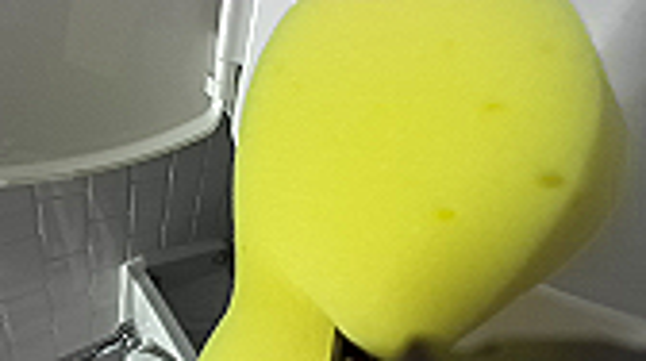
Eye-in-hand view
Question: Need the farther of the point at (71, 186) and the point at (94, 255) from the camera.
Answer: the point at (94, 255)

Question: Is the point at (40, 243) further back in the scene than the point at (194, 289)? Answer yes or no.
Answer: no

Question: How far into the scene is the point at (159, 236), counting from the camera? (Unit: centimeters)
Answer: 85.8 centimeters

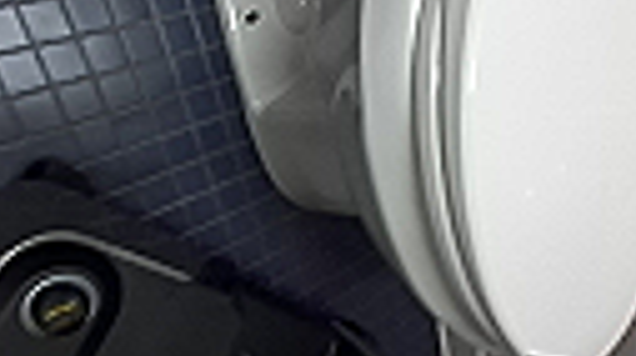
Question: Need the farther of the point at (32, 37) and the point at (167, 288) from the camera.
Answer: the point at (32, 37)

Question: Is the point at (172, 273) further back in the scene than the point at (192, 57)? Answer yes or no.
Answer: no

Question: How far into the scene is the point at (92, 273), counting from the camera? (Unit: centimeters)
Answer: 36.7 centimeters

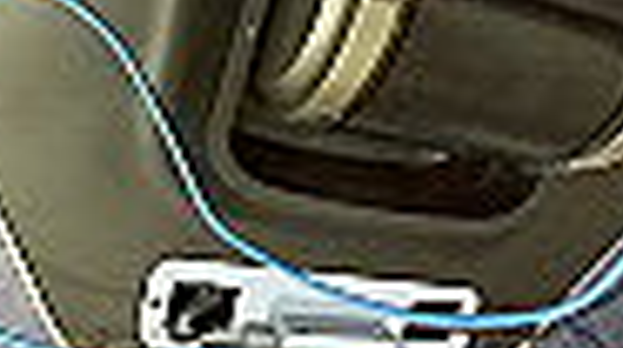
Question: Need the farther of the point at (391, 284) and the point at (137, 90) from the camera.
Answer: the point at (391, 284)

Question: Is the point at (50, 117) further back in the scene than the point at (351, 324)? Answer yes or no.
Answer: no

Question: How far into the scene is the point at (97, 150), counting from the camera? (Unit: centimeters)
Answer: 29.1 centimeters

